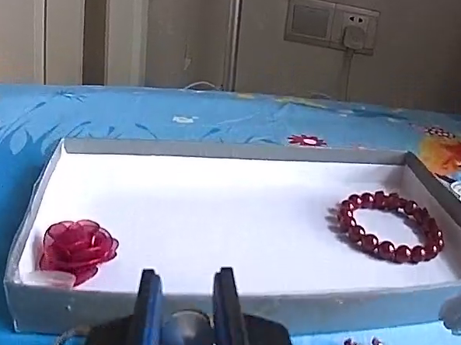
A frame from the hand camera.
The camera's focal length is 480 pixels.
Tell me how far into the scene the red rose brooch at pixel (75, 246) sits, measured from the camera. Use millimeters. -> about 254 mm
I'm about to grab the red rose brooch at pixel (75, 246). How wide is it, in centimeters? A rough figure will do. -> about 4 cm
